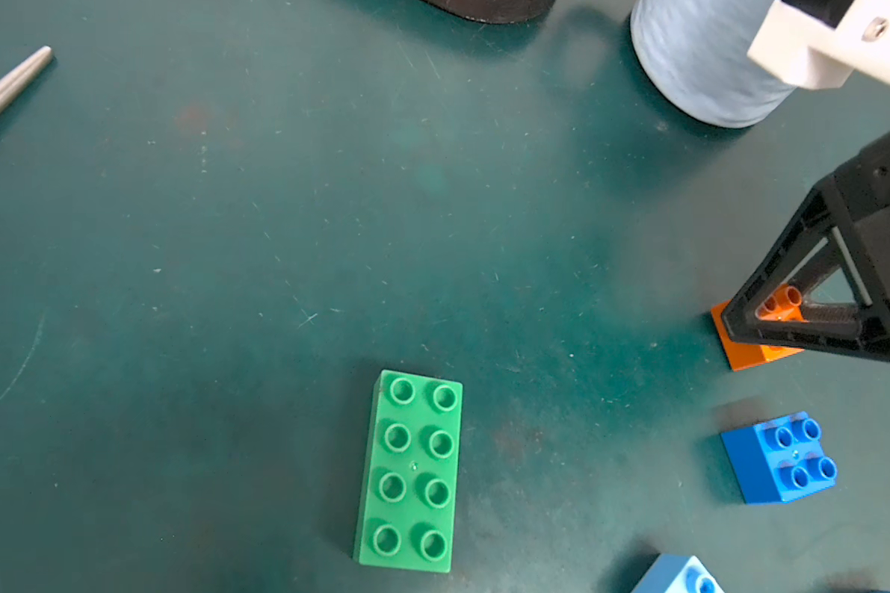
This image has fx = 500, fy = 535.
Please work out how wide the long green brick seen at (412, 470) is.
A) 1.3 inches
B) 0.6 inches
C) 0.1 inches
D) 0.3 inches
A
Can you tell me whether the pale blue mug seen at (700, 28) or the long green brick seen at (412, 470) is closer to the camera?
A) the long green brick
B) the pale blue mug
A
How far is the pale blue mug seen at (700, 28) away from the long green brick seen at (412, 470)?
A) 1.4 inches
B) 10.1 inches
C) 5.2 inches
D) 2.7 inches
B
